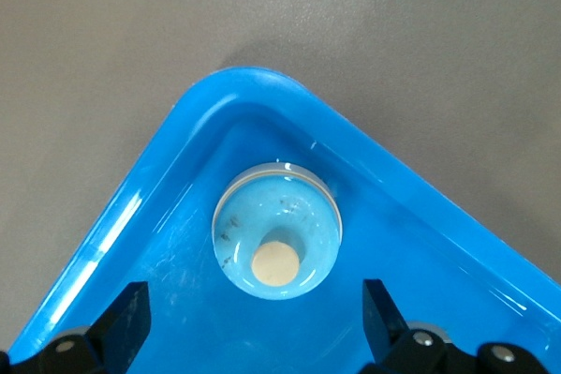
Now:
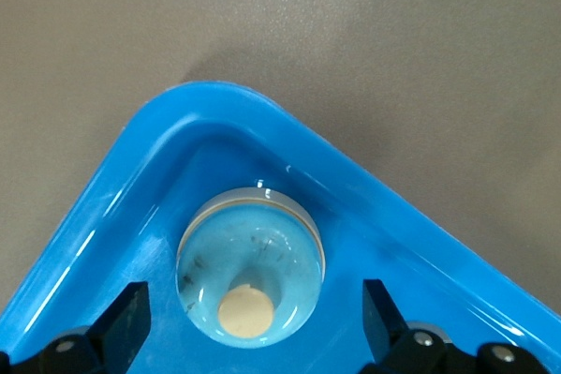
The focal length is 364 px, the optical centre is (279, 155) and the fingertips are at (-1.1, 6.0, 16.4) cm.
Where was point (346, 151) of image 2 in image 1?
[364, 130]
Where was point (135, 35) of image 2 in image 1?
[179, 28]
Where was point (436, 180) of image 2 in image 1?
[443, 158]
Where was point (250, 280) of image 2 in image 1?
[279, 236]
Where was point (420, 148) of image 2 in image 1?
[428, 129]
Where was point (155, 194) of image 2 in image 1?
[194, 168]
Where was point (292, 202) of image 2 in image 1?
[314, 176]
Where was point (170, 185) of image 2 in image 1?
[207, 160]
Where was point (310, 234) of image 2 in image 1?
[329, 202]
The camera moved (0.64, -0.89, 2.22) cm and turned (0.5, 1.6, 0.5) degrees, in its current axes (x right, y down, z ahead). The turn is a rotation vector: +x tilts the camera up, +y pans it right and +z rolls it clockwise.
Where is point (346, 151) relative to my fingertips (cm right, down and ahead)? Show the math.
Match in image 1: (364, 130)
Lens distortion: small
Without the rotation = (364, 130) rotated by (-0.5, -1.6, -0.5) degrees = (353, 133)
Parallax in y = 133 - 151 = -18 px
Pixels from centre = 133 - 155 = -22 px
Depth = (focal length * move down - pixels from centre * move ahead) / parallax = (364 * (-0.89) - (-22) * 2.22) / (-18) = (-323.96 - (-48.84)) / (-18) = -275.12 / (-18) = 15.3 cm
Right of the camera = (x - centre x) * depth / focal length = (346 - 279) * 15.3 / 364 = 2.8 cm
Down from the camera = (y - centre y) * depth / focal length = (151 - 155) * 15.3 / 364 = -0.2 cm
Offset = (right, down, depth) - fingertips = (2.8, -0.2, 15.3) - (-1.1, 6.0, 16.4) = (3.9, -6.2, -1.1) cm
Between the fingers? no
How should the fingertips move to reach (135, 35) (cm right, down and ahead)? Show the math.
Match in image 1: (179, 28)
Lens distortion: small
Without the rotation = (179, 28) rotated by (-0.5, -1.6, -0.5) degrees = (167, 31)
Parallax in x = 167 - 135 = 32 px
Pixels from centre = 167 - 279 = -112 px
Depth = (focal length * move right - pixels from centre * move ahead) / parallax = (364 * 0.64 - (-112) * 2.22) / 32 = (232.96 - (-248.64)) / 32 = 481.6 / 32 = 15.1 cm
Right of the camera = (x - centre x) * depth / focal length = (135 - 279) * 15.1 / 364 = -6.0 cm
Down from the camera = (y - centre y) * depth / focal length = (35 - 155) * 15.1 / 364 = -5.0 cm
Offset = (right, down, depth) - fingertips = (-6.0, -5.0, 15.1) - (-1.1, 6.0, 16.4) = (-4.9, -11.0, -1.3) cm
Between the fingers? no
